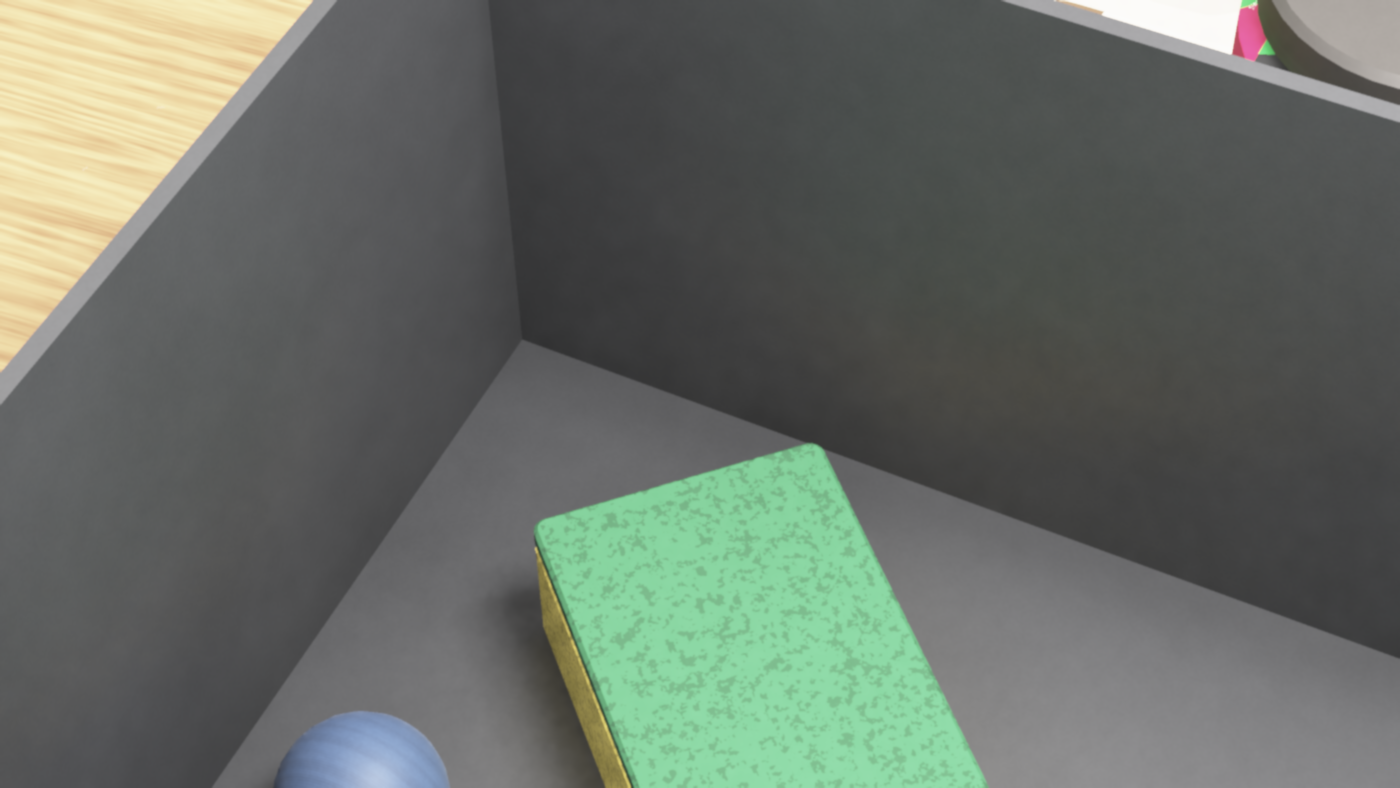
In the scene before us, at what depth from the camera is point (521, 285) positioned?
72.3 centimetres

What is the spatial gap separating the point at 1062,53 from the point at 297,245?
16.7cm

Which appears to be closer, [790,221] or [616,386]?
[790,221]

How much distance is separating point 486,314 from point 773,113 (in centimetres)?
11.5

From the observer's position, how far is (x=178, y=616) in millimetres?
607

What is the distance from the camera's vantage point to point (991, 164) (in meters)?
0.612

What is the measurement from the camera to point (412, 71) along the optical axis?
2.046 feet

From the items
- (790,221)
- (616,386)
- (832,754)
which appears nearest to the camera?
(832,754)

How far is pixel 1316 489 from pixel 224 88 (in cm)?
34.3

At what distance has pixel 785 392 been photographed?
0.705 meters

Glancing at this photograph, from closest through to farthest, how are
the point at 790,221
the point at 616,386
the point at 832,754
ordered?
the point at 832,754 → the point at 790,221 → the point at 616,386

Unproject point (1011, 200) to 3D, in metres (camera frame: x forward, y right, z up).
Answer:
(0.617, 0.069, 0.043)

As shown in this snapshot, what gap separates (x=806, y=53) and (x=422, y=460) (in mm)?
159

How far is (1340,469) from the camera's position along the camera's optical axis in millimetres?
632

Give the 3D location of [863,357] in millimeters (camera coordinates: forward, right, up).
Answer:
(680, 40, 9)

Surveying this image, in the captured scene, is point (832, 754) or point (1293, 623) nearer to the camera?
point (832, 754)

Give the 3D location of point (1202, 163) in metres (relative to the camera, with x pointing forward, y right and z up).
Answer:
(0.583, 0.105, 0.048)

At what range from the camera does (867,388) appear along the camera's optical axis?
68.8 cm

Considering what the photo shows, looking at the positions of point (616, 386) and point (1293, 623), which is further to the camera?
point (616, 386)

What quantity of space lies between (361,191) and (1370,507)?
238 mm

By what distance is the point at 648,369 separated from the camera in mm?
724

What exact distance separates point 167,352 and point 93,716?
0.268 feet

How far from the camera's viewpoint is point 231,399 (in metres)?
0.596
